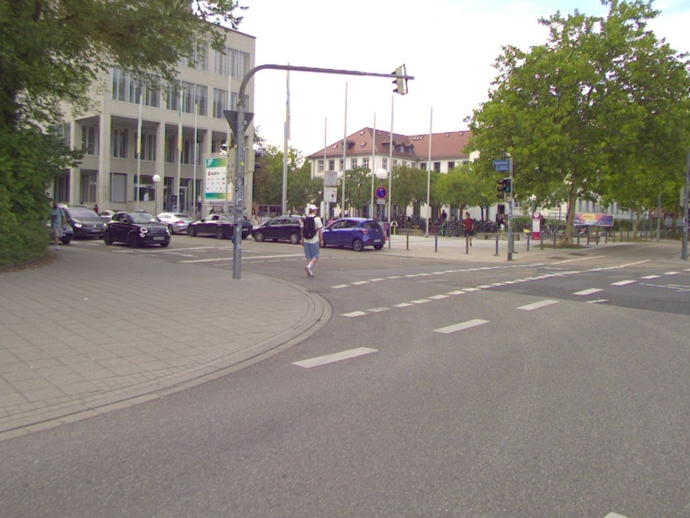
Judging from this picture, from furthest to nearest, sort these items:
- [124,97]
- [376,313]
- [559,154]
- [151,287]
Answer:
[124,97], [559,154], [151,287], [376,313]

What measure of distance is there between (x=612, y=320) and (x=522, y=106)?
22031 millimetres

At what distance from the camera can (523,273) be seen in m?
16.0

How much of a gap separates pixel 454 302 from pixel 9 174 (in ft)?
37.6

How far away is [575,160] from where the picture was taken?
2726 centimetres

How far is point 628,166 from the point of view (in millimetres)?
39422

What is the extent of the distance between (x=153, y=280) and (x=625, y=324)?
889 cm

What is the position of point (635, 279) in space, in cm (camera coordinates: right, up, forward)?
(728, -48, 1521)

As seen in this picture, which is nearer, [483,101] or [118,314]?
[118,314]

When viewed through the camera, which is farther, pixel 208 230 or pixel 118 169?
pixel 118 169

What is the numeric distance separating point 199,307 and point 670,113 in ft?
87.9

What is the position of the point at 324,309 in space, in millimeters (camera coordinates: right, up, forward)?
(-357, -816, 9667)

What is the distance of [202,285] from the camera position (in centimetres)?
1174

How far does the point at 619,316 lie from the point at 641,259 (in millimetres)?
17467

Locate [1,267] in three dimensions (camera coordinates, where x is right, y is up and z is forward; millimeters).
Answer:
(-7795, -192, 12363)

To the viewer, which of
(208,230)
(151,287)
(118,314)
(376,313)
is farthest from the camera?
(208,230)

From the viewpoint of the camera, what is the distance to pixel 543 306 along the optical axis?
10.4 meters

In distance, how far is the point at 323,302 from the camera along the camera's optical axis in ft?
34.9

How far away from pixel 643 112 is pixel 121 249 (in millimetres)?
22671

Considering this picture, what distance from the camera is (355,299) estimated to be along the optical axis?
434 inches

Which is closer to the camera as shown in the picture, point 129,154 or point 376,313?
point 376,313

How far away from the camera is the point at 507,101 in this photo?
26653mm

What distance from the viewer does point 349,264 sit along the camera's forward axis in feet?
59.5
